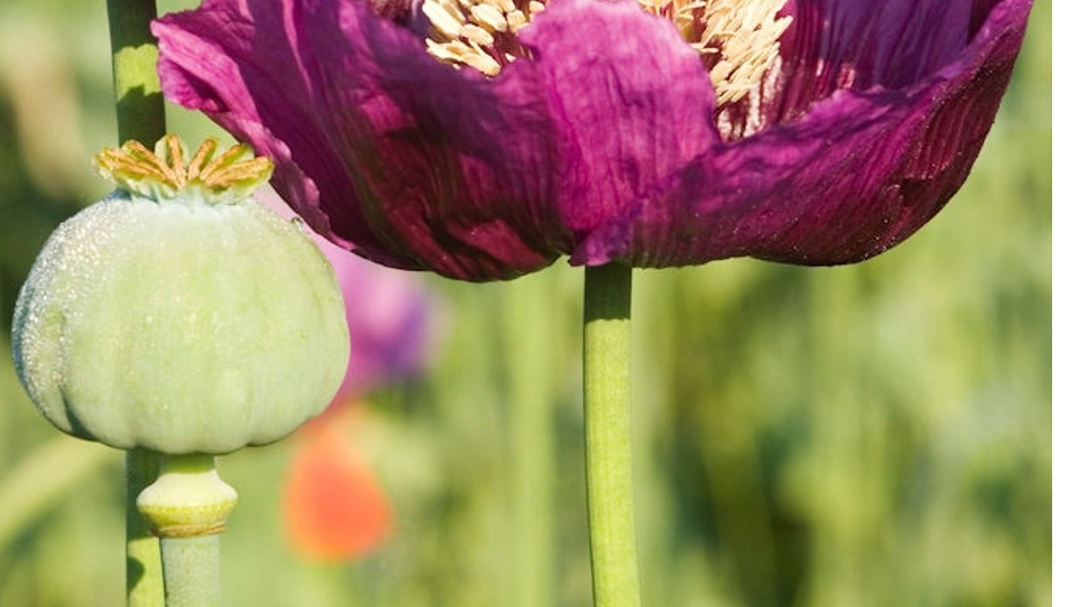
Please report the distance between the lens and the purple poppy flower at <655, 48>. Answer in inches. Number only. 13.2
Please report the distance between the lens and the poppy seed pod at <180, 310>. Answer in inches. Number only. 12.4
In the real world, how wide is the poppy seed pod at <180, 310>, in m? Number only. 0.032
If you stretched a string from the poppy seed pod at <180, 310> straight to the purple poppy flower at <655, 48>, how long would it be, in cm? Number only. 5.7
